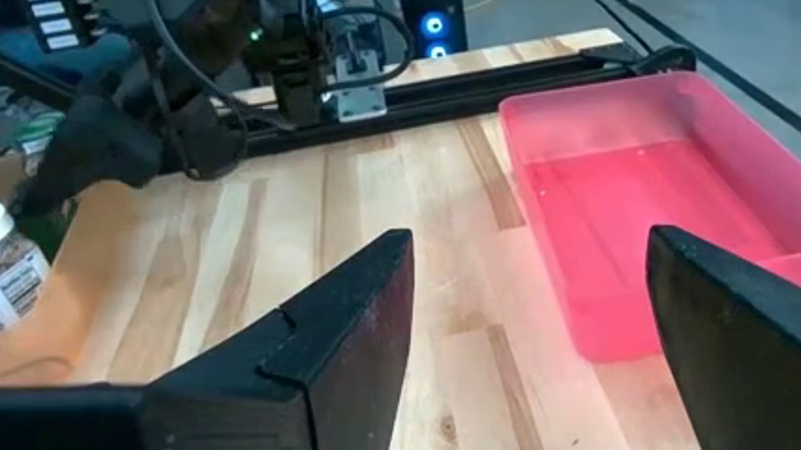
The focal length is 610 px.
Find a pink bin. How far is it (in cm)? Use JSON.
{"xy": [640, 152], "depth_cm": 60.2}
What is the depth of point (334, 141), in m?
0.670
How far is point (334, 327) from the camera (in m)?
0.070
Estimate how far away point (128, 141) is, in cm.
38.9
